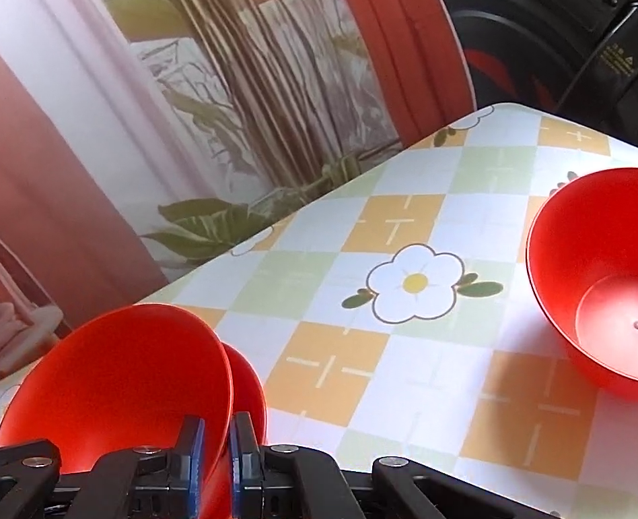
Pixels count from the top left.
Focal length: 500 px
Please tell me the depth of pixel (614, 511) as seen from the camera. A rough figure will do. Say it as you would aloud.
one hundred sixty-two millimetres

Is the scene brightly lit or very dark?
Brightly lit

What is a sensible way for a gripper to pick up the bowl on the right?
Pinch it by the rim

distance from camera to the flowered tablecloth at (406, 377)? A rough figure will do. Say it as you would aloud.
two hundred forty-two millimetres

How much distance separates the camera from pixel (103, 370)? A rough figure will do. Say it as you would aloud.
one hundred ninety-two millimetres

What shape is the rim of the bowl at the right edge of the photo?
Round

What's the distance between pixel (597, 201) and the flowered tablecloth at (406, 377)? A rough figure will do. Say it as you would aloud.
one hundred thirty-one millimetres

